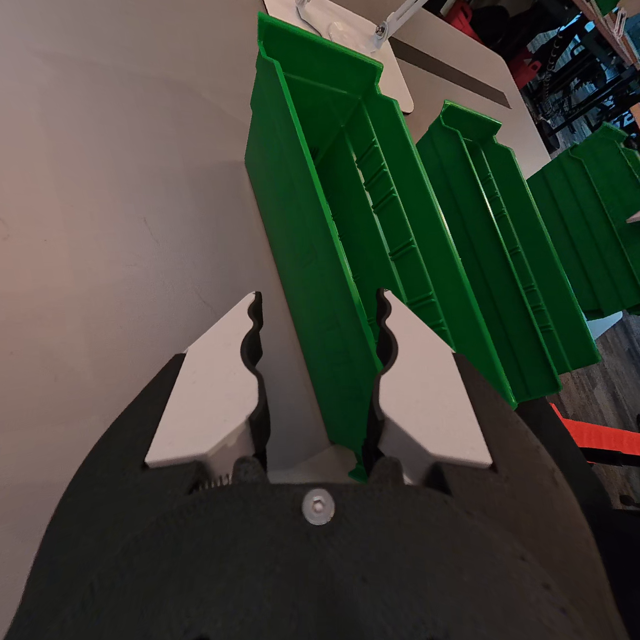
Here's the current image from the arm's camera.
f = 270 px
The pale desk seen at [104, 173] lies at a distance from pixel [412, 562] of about 268mm.
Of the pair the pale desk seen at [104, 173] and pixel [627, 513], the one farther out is pixel [627, 513].
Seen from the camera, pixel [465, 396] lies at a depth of 75mm.
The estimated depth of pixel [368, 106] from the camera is 222mm.
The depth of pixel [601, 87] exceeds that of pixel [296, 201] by 3145mm.
